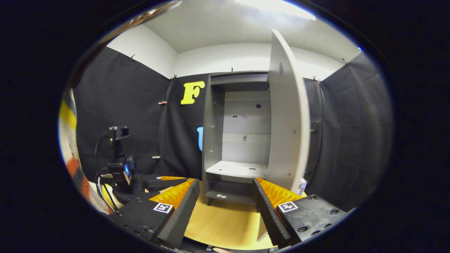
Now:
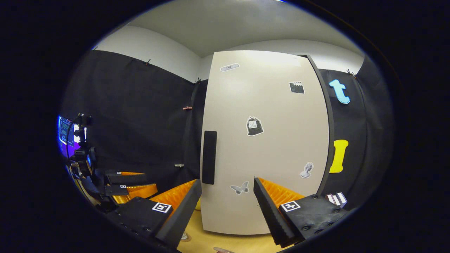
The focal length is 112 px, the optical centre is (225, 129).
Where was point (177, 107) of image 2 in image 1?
[153, 102]
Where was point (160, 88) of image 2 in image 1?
[139, 81]
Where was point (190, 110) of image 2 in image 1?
[165, 105]
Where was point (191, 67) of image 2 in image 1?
[167, 62]
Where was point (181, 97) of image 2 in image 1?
[158, 92]
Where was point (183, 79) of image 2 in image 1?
[160, 75]
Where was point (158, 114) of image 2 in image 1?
[136, 108]
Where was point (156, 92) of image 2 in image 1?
[135, 86]
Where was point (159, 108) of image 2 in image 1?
[137, 102]
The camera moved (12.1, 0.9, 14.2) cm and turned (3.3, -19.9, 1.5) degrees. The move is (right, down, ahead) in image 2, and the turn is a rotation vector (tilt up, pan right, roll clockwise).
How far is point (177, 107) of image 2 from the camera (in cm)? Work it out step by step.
In image 1: (153, 102)
Lens distortion: too large to triangulate
Estimated depth: about 112.2 cm
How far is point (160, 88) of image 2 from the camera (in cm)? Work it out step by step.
In image 1: (139, 81)
Lens distortion: too large to triangulate
Estimated depth: about 101.5 cm
